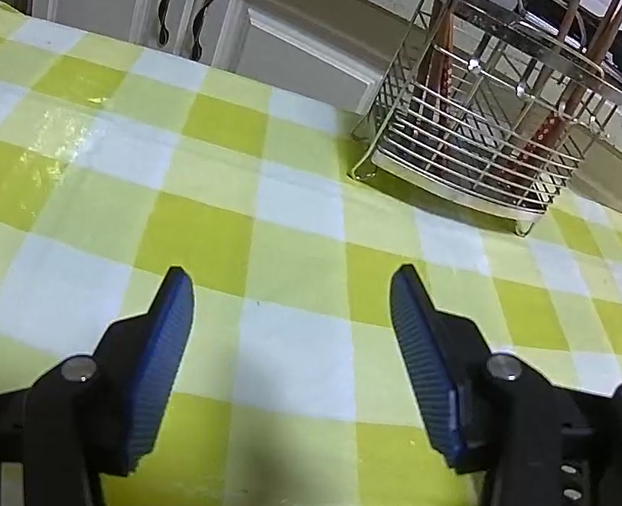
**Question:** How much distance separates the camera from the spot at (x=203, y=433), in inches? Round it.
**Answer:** 7 inches

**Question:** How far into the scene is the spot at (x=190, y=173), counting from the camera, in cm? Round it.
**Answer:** 28 centimetres

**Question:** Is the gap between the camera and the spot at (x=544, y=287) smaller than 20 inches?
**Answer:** yes

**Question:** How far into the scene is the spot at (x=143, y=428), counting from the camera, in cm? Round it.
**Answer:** 8 centimetres

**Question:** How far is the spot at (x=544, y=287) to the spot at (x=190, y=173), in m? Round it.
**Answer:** 0.27 metres

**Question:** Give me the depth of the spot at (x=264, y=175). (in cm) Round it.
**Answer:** 30 centimetres

